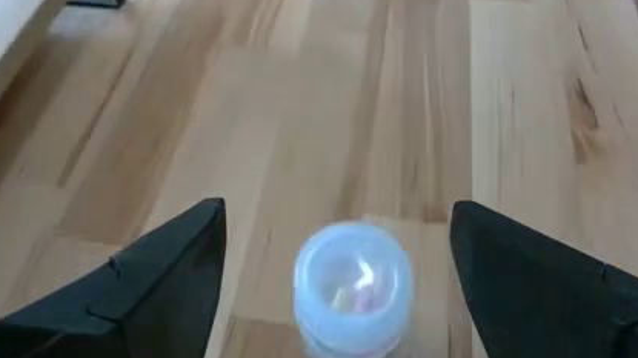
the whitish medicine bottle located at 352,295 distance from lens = 5.2 in
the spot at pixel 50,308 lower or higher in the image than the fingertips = Lower
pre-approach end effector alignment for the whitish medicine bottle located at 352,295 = Right by 0.1 in, down by 1.2 in
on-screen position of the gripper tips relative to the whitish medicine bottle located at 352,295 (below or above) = Above
